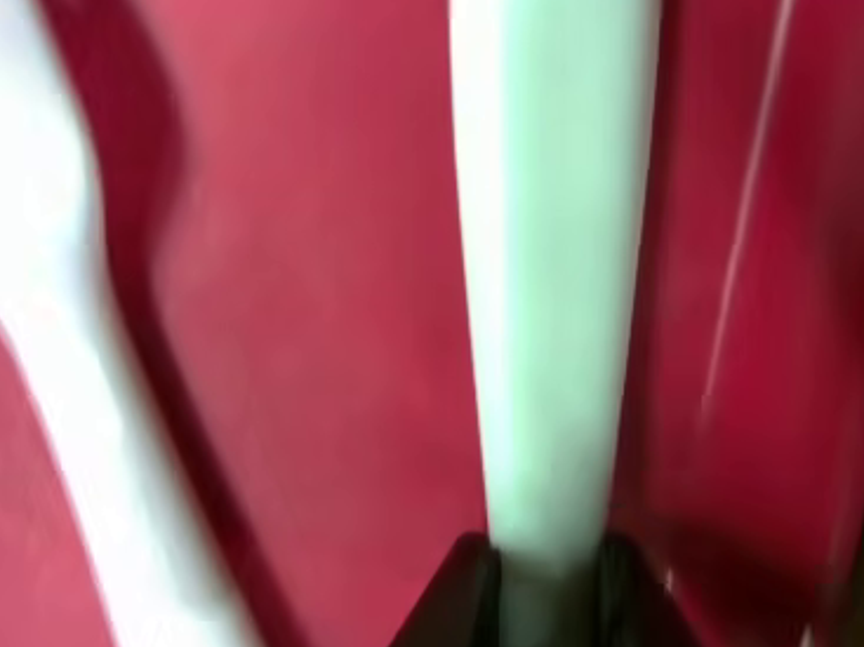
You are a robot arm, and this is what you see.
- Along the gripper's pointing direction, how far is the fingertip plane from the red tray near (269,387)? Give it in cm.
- 0.7 centimeters
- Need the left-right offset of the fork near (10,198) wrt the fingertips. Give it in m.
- left by 0.058 meters
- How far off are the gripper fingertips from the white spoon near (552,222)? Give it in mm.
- 44 millimeters
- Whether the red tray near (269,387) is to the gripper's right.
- no
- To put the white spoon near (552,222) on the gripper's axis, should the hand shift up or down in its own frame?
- up
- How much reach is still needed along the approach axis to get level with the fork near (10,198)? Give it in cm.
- 0.7 centimeters
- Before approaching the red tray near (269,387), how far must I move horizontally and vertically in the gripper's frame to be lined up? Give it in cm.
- left by 3.3 centimeters / up by 2.2 centimeters
